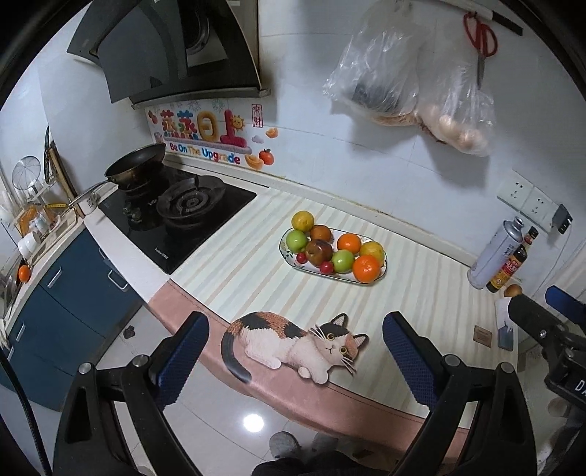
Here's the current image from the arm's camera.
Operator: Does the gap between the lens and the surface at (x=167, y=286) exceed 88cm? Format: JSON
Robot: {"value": false}
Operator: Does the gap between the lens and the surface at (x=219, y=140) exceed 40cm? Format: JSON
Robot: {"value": true}
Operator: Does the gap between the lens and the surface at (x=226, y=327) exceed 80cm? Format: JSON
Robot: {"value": false}
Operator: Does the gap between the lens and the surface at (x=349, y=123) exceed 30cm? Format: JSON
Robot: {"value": true}
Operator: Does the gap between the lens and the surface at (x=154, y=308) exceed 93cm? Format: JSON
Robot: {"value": false}
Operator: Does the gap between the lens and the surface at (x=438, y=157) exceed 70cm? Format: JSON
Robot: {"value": false}
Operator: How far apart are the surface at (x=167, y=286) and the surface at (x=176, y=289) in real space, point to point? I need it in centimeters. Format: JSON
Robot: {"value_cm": 3.1}
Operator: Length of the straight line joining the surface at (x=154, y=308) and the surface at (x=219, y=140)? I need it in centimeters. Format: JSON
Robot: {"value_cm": 65.0}
